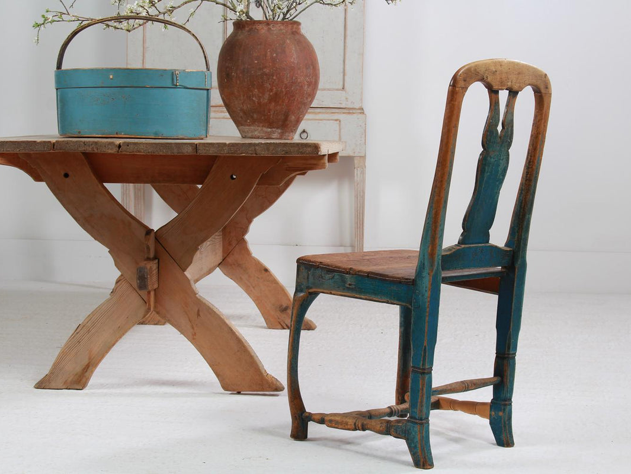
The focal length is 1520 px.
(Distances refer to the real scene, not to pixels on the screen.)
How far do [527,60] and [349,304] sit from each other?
1.61 m

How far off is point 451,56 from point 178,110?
3424 mm

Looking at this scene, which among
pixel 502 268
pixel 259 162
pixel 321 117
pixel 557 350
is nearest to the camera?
pixel 502 268

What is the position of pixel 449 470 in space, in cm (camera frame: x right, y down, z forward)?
(28, 48, 314)

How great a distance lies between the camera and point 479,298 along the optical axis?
6.88 metres

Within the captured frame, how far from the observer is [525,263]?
338 centimetres

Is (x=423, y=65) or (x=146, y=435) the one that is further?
(x=423, y=65)

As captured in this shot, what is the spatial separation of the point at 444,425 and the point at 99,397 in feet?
3.14

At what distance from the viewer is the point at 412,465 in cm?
319

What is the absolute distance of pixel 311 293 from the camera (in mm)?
3381

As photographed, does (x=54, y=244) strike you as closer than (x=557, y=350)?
No

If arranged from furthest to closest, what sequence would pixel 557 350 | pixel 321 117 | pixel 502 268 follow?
pixel 321 117 → pixel 557 350 → pixel 502 268

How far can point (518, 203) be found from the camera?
332cm

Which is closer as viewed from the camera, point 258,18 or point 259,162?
point 259,162

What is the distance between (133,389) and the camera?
4.21 m

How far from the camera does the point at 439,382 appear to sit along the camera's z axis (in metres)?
4.32

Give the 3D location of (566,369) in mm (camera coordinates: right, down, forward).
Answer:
(775, 409, 4685)

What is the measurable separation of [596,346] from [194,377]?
1.56 m

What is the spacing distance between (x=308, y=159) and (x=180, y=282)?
50 centimetres

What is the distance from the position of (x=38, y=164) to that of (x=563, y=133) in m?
3.78

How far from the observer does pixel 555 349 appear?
16.9 ft

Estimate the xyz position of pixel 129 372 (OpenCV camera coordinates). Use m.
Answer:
(-0.55, 0.40, 4.52)

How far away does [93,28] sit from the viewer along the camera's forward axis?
24.2 ft
